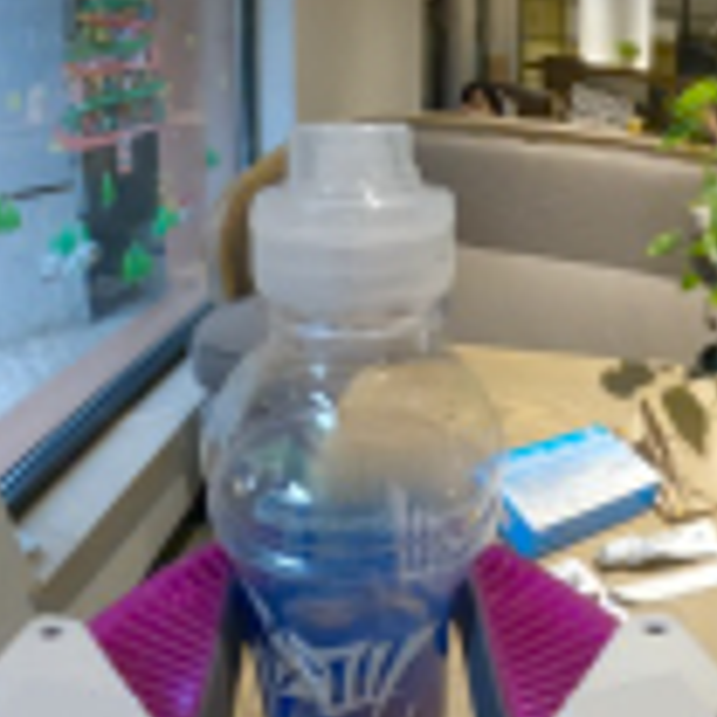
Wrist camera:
1. the point at [141, 341] vs the point at [672, 10], which is further away
The point at [672, 10]
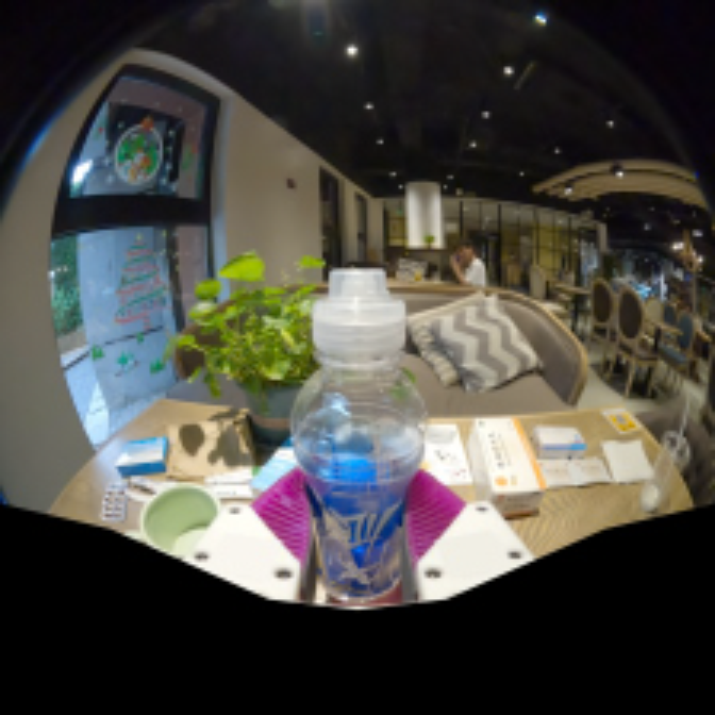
2. the potted plant located at [250, 330] vs the point at [486, 199], which is further away
The point at [486, 199]
